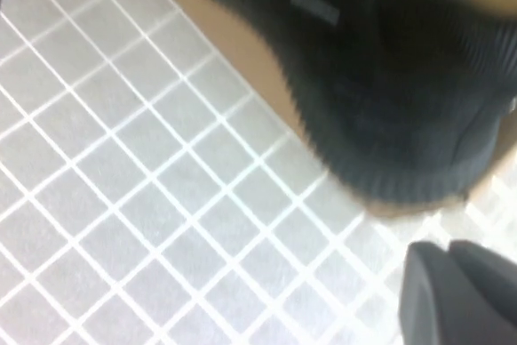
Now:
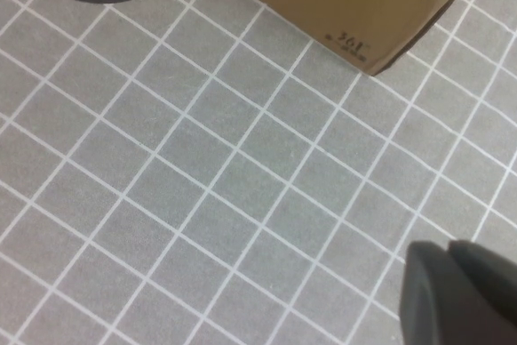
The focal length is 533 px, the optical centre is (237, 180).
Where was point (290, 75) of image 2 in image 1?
[298, 203]
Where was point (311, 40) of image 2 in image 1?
[326, 173]
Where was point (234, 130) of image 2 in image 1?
[235, 246]
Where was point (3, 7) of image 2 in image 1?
[48, 84]
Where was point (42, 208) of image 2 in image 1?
[39, 287]
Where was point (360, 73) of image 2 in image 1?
[363, 213]
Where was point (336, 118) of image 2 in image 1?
[331, 254]
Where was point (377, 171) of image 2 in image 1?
[357, 313]
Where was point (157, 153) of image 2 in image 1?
[158, 254]
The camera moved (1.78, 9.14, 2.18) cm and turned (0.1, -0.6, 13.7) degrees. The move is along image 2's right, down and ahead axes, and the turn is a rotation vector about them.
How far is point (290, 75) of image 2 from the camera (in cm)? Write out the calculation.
Same point in image 1: (298, 203)
Lens distortion: small
Corrected for the turn = (298, 203) rotated by (-0.1, 0.6, -13.7) degrees = (307, 188)
Parallax in y = 188 - 75 = 113 px
Pixels from centre = 188 - 180 = 8 px
Depth = (focal length * move down - pixels from centre * move ahead) / parallax = (533 * 9.14 - 8 * 2.18) / 113 = (4871.62 - 17.44) / 113 = 4854.18 / 113 = 43.0 cm
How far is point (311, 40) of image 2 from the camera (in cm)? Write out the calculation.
Same point in image 1: (326, 173)
Lens distortion: small
Corrected for the turn = (326, 173) rotated by (-0.1, 0.6, -13.7) degrees = (328, 152)
Parallax in y = 152 - 40 = 112 px
Pixels from centre = 152 - 180 = -28 px
Depth = (focal length * move down - pixels from centre * move ahead) / parallax = (533 * 9.14 - (-28) * 2.18) / 112 = (4871.62 - (-61.04)) / 112 = 4932.66 / 112 = 44.0 cm
